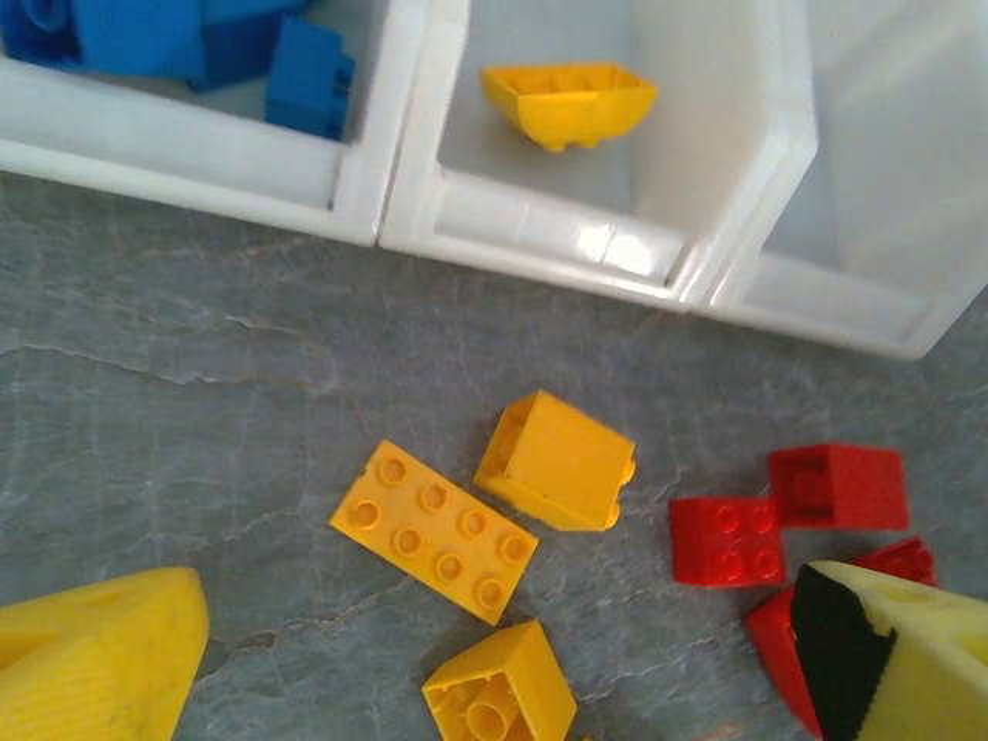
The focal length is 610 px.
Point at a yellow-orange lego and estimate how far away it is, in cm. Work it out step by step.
Location: (403, 510)
Opposite edges: (357, 481), (516, 584)
Apparent size = sqrt((516 - 357)^2 + (584 - 481)^2) = 189 px
Actual size ≈ 6.3 cm
Distance = focal length * actual size / apparent size = 610 * 6.3 / 189 = 20.3 cm
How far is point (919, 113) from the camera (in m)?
0.283
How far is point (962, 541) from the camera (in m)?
0.289
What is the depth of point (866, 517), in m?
0.232
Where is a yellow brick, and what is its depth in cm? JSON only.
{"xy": [499, 690], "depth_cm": 18.1}
